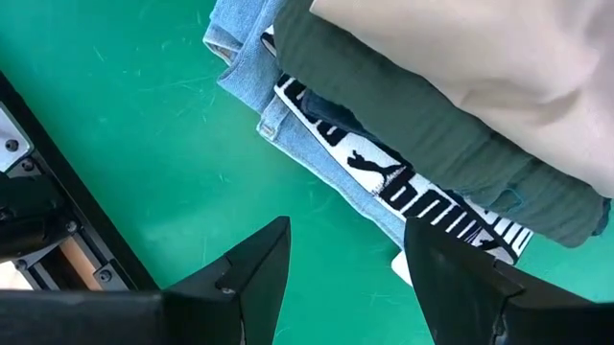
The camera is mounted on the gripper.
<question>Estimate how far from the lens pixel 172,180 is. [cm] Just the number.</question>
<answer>24.5</answer>
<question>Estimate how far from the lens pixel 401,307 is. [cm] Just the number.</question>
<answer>23.9</answer>
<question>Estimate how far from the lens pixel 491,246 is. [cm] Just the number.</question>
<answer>17.0</answer>
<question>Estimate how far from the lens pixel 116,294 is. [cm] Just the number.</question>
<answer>3.6</answer>
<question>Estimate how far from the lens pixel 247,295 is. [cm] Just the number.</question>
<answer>6.1</answer>
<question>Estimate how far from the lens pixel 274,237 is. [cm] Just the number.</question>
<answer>8.5</answer>
